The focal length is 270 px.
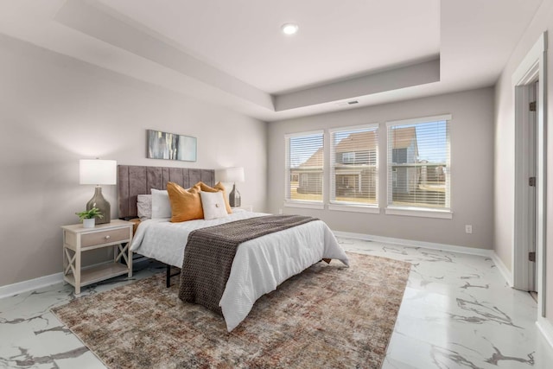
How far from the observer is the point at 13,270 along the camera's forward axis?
258 centimetres

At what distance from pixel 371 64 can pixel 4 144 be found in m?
4.25

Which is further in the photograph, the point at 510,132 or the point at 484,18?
the point at 510,132

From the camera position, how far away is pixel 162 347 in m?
1.75

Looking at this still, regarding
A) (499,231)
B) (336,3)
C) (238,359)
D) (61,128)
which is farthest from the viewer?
(499,231)

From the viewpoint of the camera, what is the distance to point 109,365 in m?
1.58

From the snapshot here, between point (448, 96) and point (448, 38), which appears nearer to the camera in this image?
point (448, 38)

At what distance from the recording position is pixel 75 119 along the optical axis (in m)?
2.98

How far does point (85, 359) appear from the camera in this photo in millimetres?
1635

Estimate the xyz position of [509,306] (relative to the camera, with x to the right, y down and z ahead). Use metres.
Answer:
(2.02, 1.06, 2.32)

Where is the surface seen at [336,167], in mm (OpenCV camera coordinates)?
(1175, -338, 5219)

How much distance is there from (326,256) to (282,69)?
104 inches

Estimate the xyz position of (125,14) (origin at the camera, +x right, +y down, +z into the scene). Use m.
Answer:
(-1.44, -1.63, 2.55)

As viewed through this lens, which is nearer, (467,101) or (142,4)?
(142,4)

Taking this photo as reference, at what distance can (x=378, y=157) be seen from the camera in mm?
4719

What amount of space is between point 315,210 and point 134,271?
3.39 m

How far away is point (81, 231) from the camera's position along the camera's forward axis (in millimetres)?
2559

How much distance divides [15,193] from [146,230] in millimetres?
1227

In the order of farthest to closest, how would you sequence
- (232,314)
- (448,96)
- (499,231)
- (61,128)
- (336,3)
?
1. (448,96)
2. (499,231)
3. (61,128)
4. (336,3)
5. (232,314)

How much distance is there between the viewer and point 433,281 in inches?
114

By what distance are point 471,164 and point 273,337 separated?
3.81 m

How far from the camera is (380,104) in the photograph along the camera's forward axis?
4629 millimetres

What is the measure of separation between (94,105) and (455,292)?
439 centimetres
